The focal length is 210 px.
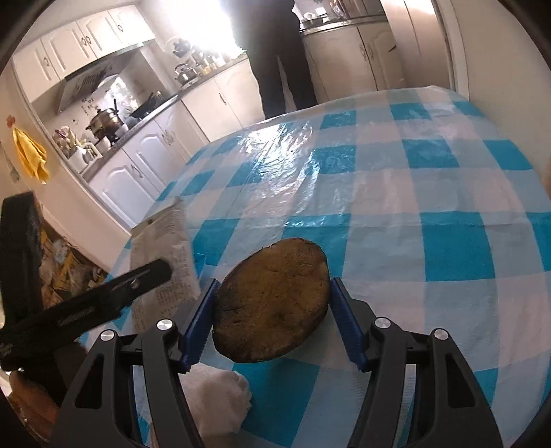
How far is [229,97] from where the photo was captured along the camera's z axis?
156.8 cm

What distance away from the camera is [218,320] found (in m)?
0.10

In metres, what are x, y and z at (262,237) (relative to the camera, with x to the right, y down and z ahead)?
(-0.013, 0.009, 0.191)

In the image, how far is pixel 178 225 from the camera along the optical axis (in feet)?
0.60

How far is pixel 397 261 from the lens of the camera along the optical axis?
0.12 meters

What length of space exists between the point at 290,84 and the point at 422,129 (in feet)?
4.51

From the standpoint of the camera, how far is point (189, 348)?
0.07m

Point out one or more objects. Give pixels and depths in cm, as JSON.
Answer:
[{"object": "kettle", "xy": [184, 72], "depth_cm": 160.7}, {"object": "dark counter", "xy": [152, 114], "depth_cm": 134.9}]

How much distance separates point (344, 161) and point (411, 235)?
11.7 cm

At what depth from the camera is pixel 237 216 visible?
0.744ft

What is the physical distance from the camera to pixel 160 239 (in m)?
0.18

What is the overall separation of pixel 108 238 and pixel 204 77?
158.7cm

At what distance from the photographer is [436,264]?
108 mm

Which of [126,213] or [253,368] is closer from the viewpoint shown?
[253,368]

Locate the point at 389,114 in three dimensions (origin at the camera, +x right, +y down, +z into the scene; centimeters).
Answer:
(16.2, -16.3, 24.3)

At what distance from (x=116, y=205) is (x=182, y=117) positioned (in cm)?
105.3

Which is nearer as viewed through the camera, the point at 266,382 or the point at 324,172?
the point at 266,382

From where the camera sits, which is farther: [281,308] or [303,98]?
[303,98]
